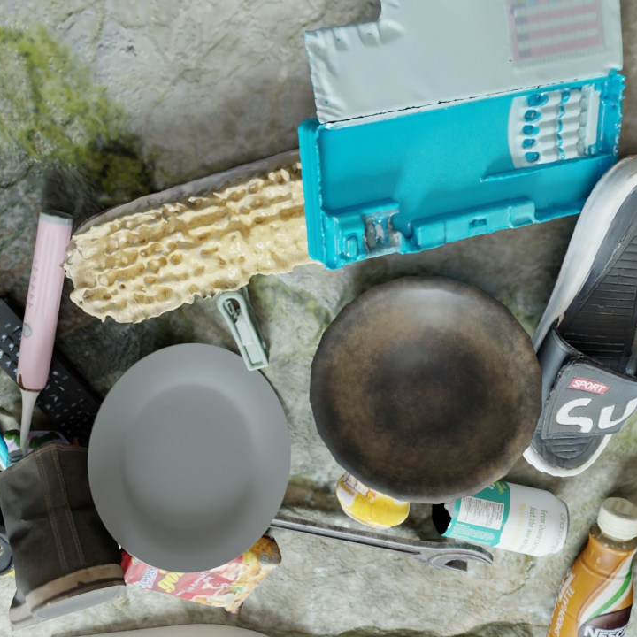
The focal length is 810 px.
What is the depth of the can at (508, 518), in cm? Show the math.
Opposite edges: (433, 505), (566, 534)
Actual span ≈ 11.4 cm
Apparent span = √((566 − 433)² + (534 − 505)²) = 136 px
Distance = focal length × actual span / apparent span = 810 × 11.4 / 136 = 67.9 cm
